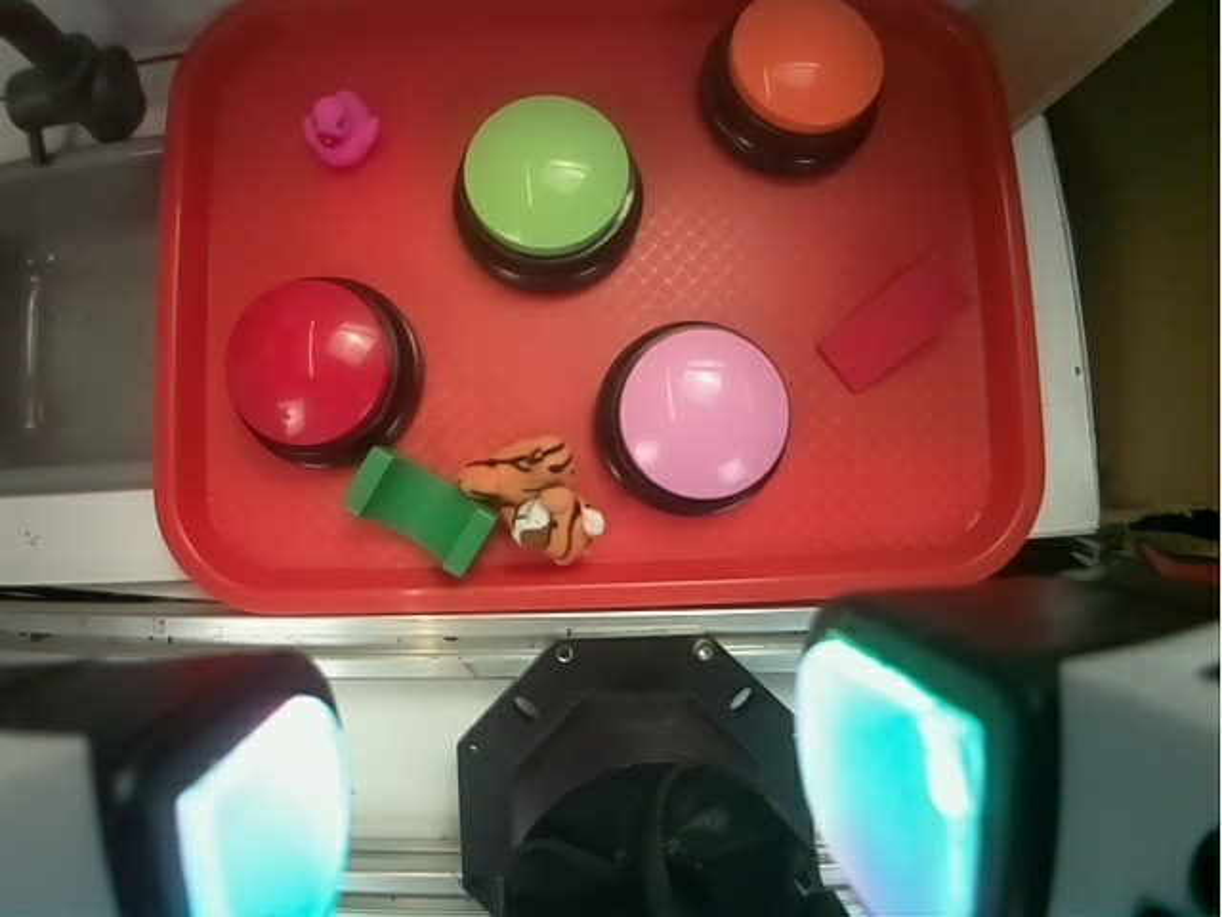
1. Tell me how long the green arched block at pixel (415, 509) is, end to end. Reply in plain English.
Tip to tip, the green arched block at pixel (415, 509) measures about 5.9 cm.
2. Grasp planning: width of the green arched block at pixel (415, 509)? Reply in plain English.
The green arched block at pixel (415, 509) is approximately 3.0 cm in width.
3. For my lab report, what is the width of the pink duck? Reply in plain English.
The pink duck measures 3.1 cm across.
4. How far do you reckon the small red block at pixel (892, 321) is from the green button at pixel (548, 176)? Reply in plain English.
In the real scene, the small red block at pixel (892, 321) and the green button at pixel (548, 176) are separated by 17.3 cm, point to point.
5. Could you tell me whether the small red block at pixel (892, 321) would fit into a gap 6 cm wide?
Yes
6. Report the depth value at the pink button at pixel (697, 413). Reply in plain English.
The camera's distance to the pink button at pixel (697, 413) comes out to 26.3 cm.
